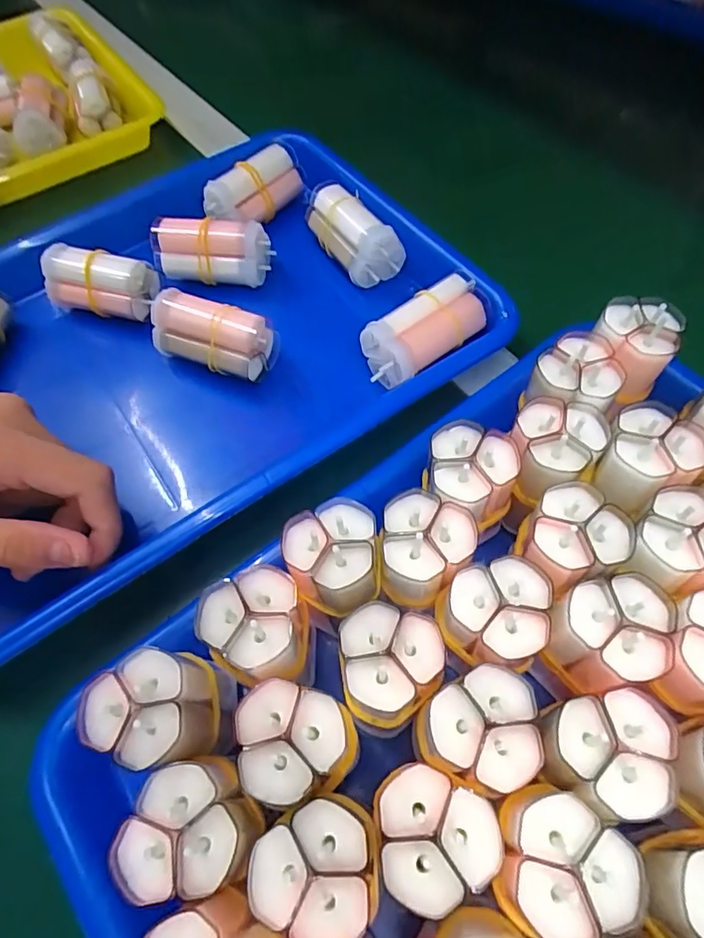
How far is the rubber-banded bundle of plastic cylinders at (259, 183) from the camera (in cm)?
36.5
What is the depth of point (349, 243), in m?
0.328
